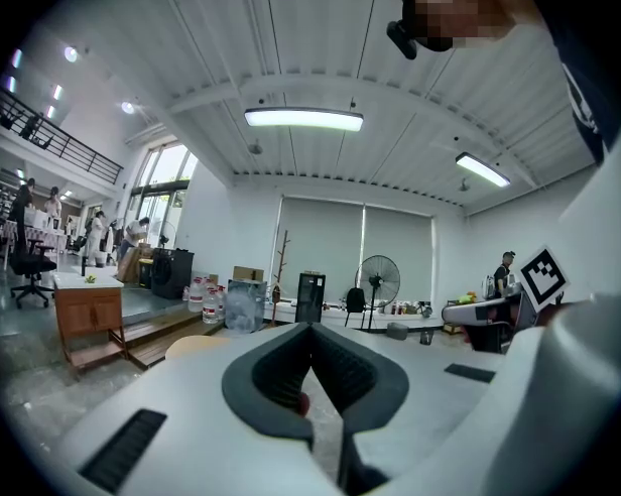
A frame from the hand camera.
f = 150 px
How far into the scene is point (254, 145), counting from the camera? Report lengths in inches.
I'd say 64.9 in.
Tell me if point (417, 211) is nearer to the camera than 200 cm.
no
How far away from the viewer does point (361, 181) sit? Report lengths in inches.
Somewhere near 114.4 in.
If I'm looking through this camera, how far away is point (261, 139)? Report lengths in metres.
Point (261, 139) sits about 1.963 m away.
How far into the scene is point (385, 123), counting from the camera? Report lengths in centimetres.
145.5 cm, roughly.
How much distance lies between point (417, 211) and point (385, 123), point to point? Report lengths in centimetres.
approx 229.2 cm
